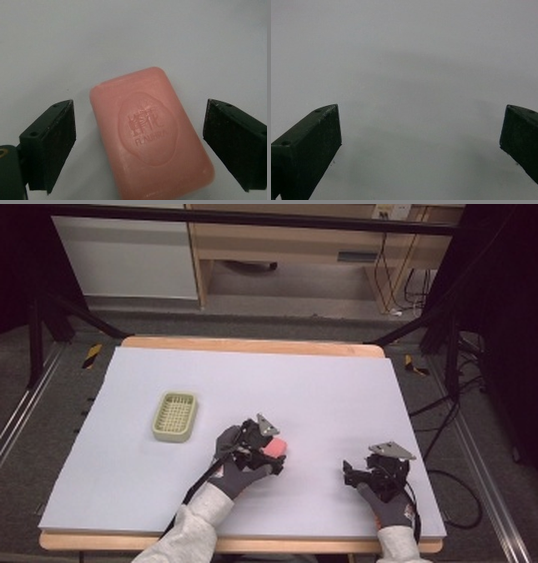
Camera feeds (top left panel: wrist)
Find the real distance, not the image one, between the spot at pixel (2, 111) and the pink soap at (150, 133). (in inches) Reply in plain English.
The Euclidean distance from the spot at pixel (2, 111) to the pink soap at (150, 133) measures 5 inches.

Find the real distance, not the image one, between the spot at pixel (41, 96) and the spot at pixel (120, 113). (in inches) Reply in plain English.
The Euclidean distance from the spot at pixel (41, 96) to the spot at pixel (120, 113) measures 3 inches.

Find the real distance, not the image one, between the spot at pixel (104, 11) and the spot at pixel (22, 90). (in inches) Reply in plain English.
The Euclidean distance from the spot at pixel (104, 11) to the spot at pixel (22, 90) measures 4 inches.

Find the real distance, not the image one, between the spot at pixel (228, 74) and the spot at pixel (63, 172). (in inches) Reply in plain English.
The Euclidean distance from the spot at pixel (228, 74) to the spot at pixel (63, 172) measures 6 inches.

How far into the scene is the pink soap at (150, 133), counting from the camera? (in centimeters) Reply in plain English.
The pink soap at (150, 133) appears at a camera distance of 10 centimeters.

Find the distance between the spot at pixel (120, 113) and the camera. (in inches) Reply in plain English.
The z-distance from the camera to the spot at pixel (120, 113) is 4 inches.

